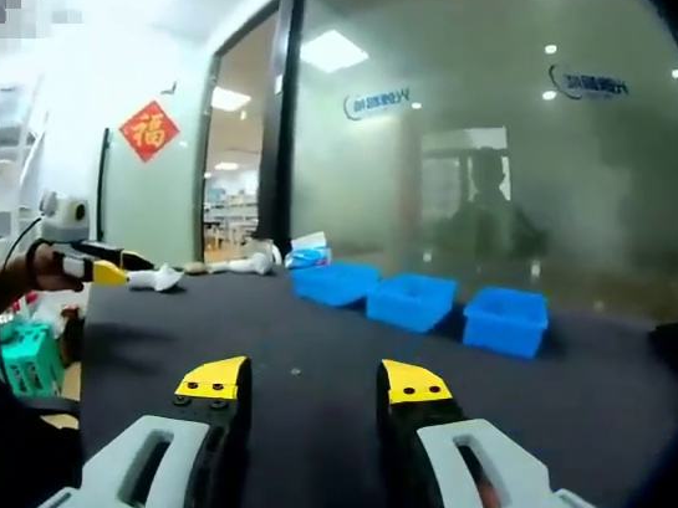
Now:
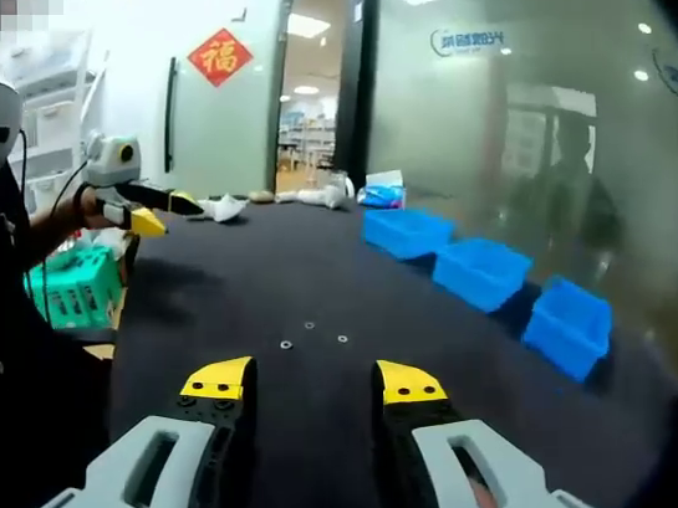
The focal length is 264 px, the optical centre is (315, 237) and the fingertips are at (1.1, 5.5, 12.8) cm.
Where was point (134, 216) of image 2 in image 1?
[97, 266]
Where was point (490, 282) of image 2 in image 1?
[421, 305]
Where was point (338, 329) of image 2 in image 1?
[288, 366]
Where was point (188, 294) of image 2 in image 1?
[145, 351]
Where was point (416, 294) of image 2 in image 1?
[354, 331]
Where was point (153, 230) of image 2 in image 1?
[116, 280]
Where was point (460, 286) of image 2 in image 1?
[395, 316]
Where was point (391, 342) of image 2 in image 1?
[340, 369]
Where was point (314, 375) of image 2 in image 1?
[273, 403]
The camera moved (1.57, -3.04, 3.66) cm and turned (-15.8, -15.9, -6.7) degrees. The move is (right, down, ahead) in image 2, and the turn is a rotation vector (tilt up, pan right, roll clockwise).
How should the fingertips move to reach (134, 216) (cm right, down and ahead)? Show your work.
Match in image 1: (97, 266)
Lens distortion: too large to triangulate
Estimated depth: about 24.2 cm
Right of the camera: about -20.0 cm
Down from the camera: about -2.4 cm
Offset = (right, down, depth) - fingertips = (-20.0, -2.4, 24.2) - (1.1, 5.5, 12.8) = (-21.1, -7.9, 11.4) cm
Between the fingers? no
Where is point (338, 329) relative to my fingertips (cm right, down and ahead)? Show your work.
Match in image 1: (288, 366)
Lens distortion: too large to triangulate
Estimated depth: about 25.9 cm
Right of the camera: about 2.3 cm
Down from the camera: about 9.4 cm
Offset = (right, down, depth) - fingertips = (2.3, 9.4, 25.9) - (1.1, 5.5, 12.8) = (1.2, 3.9, 13.1) cm
Between the fingers? no
